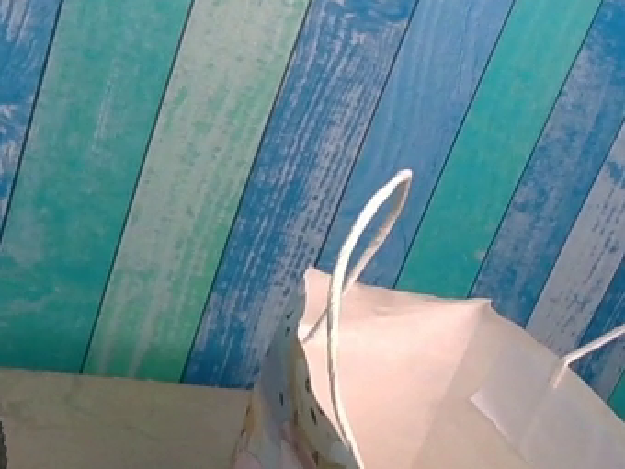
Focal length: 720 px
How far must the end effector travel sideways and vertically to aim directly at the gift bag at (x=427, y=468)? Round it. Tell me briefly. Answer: 6 cm right and 26 cm down should do it.
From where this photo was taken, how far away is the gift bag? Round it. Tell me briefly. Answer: 41 cm, roughly.
